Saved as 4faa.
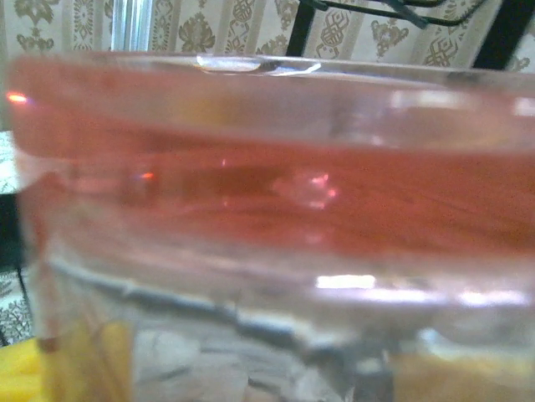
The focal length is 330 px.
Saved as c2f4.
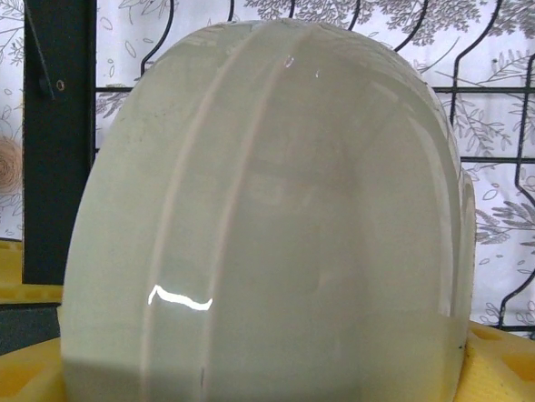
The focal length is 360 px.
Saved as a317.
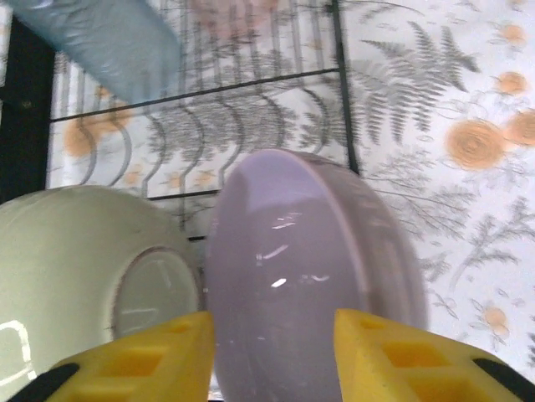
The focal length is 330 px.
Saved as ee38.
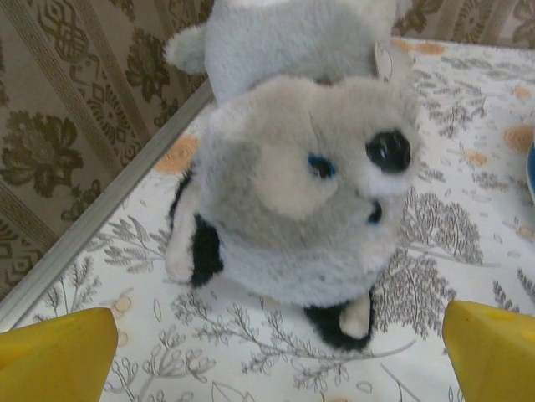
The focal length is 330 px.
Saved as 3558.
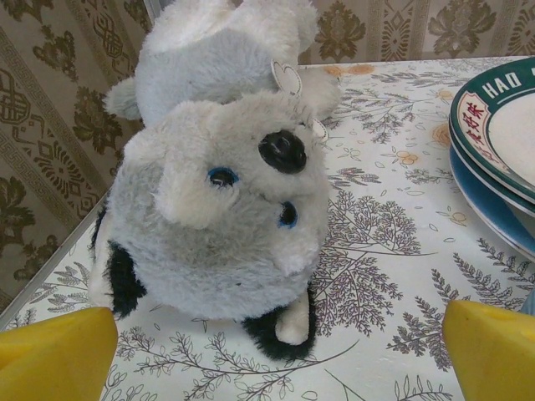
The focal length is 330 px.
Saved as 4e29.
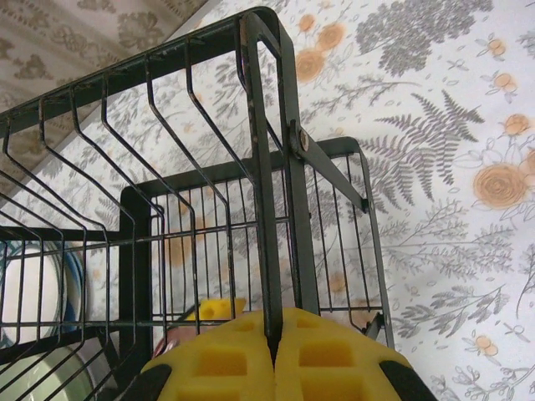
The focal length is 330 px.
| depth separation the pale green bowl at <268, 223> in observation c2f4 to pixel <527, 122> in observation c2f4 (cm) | 14.5 |
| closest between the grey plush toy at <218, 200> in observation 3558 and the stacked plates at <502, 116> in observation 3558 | grey plush toy |
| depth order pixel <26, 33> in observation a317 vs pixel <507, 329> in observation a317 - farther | pixel <26, 33> in observation a317 |
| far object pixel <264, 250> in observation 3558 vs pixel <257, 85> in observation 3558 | pixel <257, 85> in observation 3558 |
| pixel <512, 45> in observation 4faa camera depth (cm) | 37.4 |
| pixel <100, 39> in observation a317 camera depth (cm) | 23.3 |
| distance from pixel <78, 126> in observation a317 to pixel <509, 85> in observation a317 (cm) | 40.1 |
